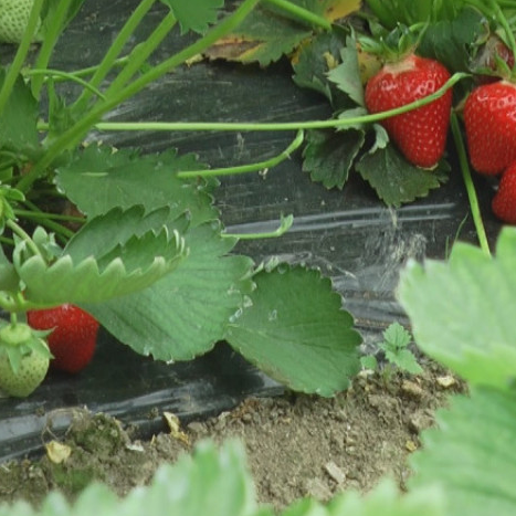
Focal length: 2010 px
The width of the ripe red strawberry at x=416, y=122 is 31 mm.
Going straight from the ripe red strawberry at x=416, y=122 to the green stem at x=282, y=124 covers 61 mm.
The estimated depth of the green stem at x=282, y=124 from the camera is 728 mm.
